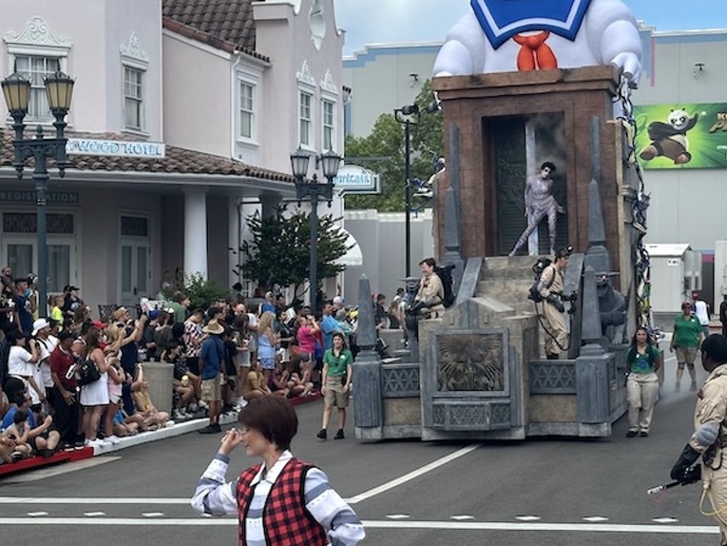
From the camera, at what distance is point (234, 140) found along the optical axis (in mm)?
39343

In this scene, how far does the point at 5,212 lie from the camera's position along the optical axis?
114ft

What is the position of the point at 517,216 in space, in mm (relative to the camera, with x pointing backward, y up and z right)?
(-26726, 969, 2638)

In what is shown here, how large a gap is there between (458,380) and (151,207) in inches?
734

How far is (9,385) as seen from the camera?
19.2 meters

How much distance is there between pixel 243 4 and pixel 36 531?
101 feet

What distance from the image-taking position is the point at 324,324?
2922cm

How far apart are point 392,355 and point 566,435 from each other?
8.73 meters

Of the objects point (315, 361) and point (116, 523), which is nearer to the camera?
point (116, 523)

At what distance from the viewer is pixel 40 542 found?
44.4 ft

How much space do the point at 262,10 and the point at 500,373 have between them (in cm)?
2373

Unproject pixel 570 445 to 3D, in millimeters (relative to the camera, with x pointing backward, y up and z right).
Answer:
(-20459, -2268, 2723)

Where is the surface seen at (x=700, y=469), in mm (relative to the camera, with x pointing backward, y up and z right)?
(-10444, -1317, 2263)

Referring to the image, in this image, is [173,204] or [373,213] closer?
[173,204]

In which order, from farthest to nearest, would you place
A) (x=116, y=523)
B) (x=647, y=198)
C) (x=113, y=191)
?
(x=113, y=191) > (x=647, y=198) > (x=116, y=523)

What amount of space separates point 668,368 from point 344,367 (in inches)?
595

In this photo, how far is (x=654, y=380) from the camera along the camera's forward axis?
21.0m

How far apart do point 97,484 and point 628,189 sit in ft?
39.7

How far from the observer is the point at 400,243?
60349 millimetres

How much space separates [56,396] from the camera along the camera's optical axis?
67.0 feet

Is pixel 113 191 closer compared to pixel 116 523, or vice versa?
pixel 116 523

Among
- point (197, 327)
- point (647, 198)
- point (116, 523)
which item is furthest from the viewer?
point (647, 198)

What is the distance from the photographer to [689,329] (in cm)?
2821
